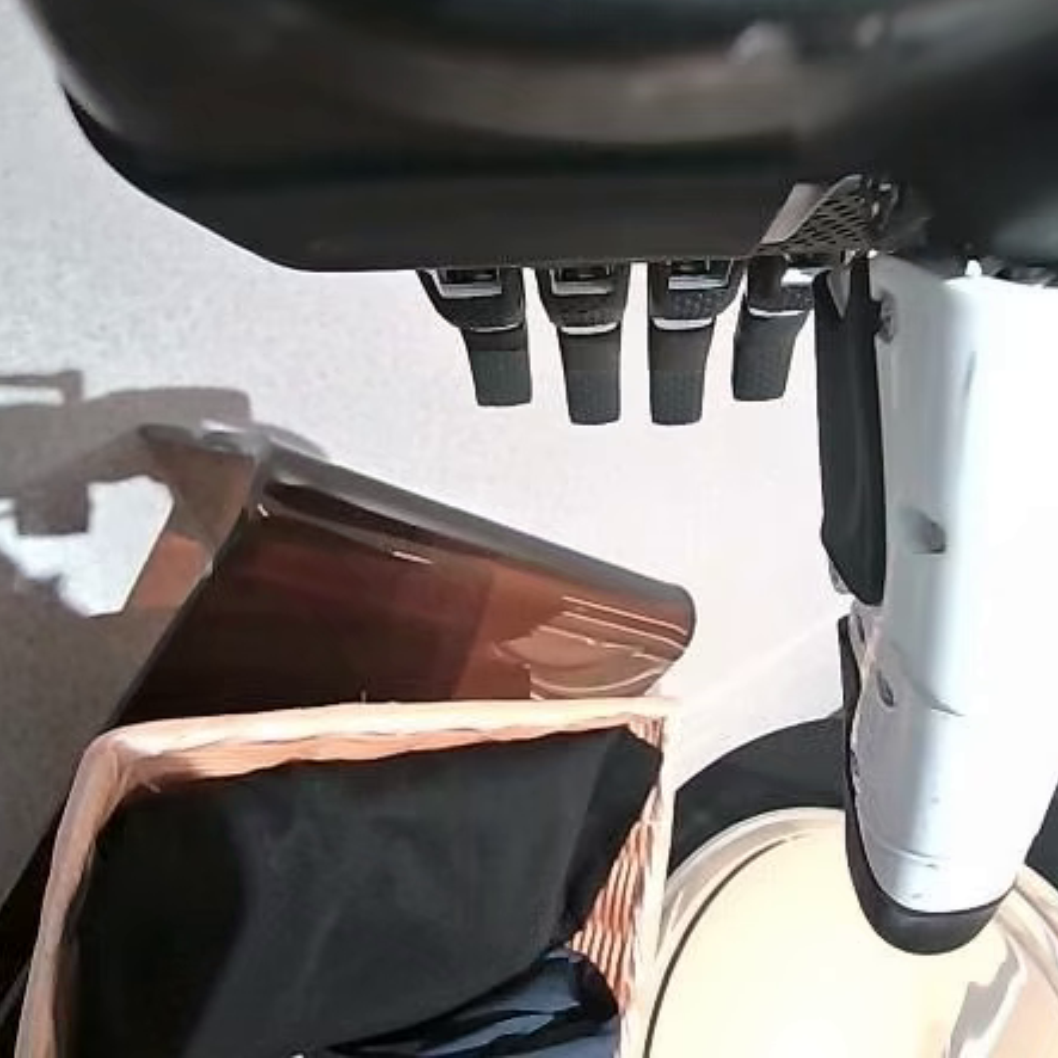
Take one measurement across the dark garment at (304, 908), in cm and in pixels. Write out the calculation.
True span ≈ 20.9 cm
Opposite edges: (69, 934), (605, 875)
Apparent span = √((605 − 69)² + (934 − 875)²) = 539 px
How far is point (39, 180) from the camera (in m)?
0.518
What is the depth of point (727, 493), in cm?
102.4
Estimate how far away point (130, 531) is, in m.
0.552
